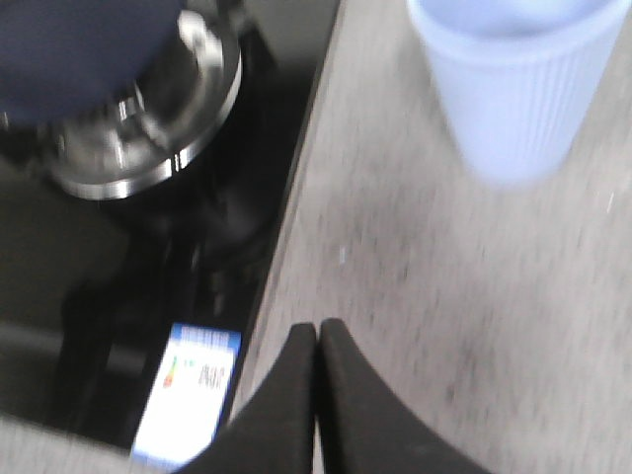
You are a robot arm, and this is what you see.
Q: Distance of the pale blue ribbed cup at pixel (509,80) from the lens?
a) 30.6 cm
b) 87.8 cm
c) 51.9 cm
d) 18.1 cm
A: d)
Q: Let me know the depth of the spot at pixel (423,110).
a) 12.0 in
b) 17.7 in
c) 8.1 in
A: a)
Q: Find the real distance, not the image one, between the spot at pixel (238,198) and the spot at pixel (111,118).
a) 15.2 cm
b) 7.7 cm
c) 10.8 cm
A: c)
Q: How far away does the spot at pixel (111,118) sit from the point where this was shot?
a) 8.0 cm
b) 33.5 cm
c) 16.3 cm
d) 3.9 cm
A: b)
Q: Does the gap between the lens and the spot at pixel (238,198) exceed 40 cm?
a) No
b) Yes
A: a)
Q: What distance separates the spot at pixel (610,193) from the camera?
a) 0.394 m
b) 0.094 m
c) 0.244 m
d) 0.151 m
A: c)
